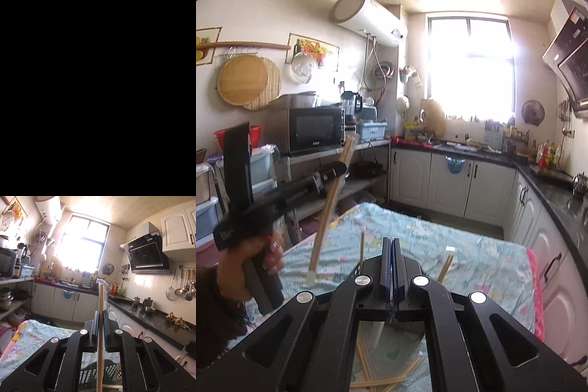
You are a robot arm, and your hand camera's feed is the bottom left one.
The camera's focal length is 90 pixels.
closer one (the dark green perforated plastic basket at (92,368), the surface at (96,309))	the dark green perforated plastic basket at (92,368)
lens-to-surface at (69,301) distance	1.61 m
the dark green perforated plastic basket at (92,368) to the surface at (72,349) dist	0.25 m
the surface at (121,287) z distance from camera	1.97 m
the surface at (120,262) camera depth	2.31 m
